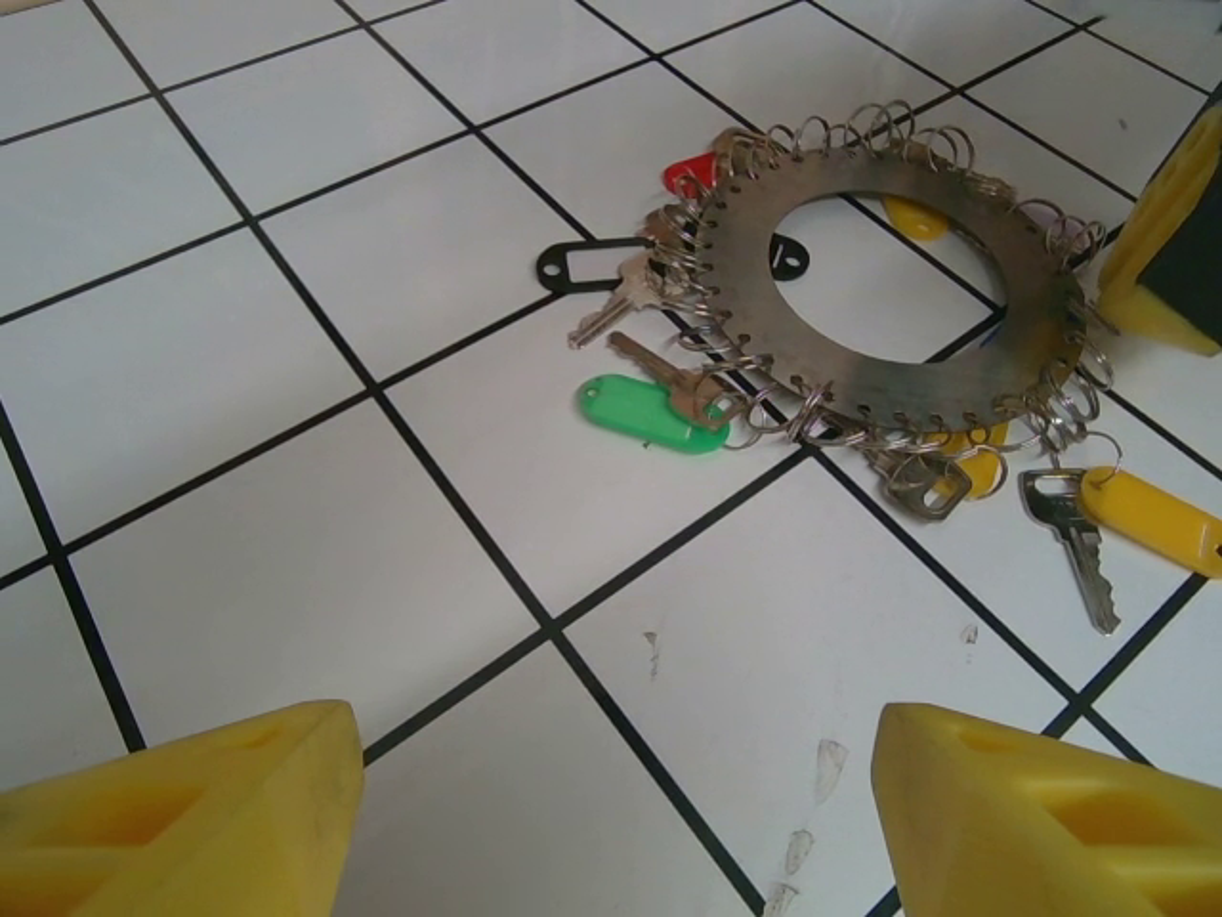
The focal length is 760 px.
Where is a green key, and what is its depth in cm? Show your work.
Location: (631, 405)
Edges: (582, 390), (725, 436)
Span in pixels = √((725 - 582)² + (436 - 390)²) = 150 px
Physical span ≈ 4.8 cm
Depth = focal length × physical span / span in pixels = 760 × 4.8 / 150 = 24.3 cm
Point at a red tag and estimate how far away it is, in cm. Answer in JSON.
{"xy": [701, 167], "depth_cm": 30.8}
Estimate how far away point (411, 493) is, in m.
0.225
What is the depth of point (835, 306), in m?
0.272
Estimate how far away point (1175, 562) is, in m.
0.221
